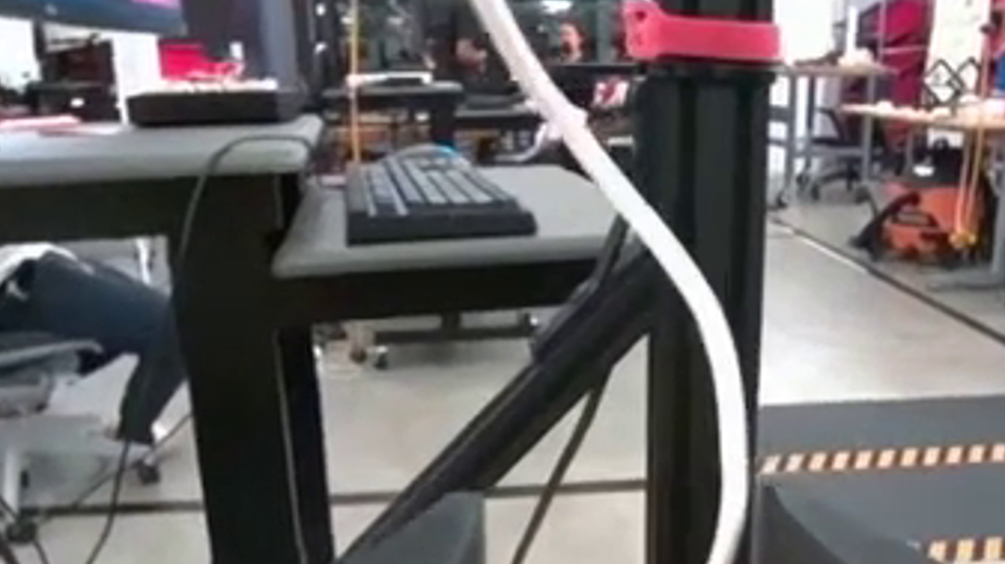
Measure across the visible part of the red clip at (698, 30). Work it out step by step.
Real size ≈ 5.3 cm
Opposite edges: (624, 29), (779, 33)
Apparent size = √((779 - 624)² + (33 - 29)²) = 155 px
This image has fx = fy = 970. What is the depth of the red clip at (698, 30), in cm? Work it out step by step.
Depth = focal length · real size / apparent size = 970 · 5.3 / 155 = 33.2 cm
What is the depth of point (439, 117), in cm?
321.1
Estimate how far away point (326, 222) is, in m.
0.834
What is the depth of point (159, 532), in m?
2.233
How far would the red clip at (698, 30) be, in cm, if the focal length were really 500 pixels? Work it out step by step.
Depth = focal length · real size / apparent size = 500 · 5.3 / 155 = 17.1 cm
